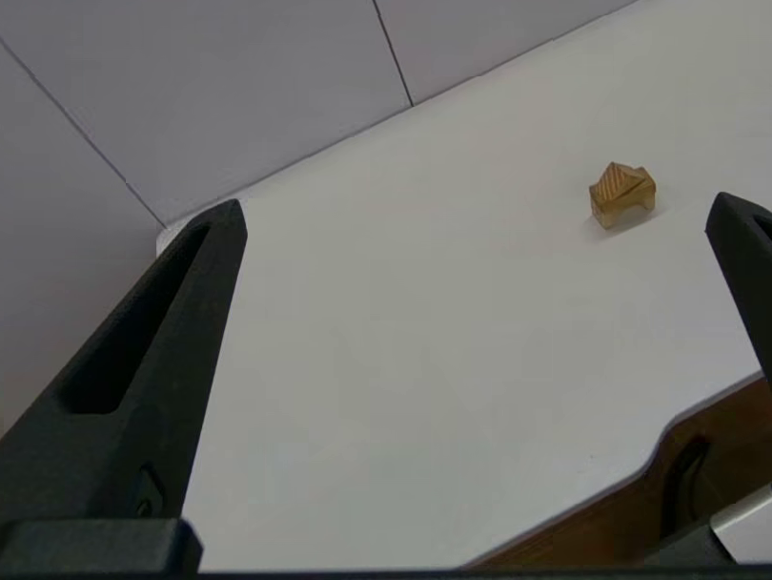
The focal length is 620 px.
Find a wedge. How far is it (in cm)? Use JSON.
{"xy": [619, 179], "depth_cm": 63.0}
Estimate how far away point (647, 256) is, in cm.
62.6
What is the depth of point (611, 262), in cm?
63.3
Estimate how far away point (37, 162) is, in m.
0.764
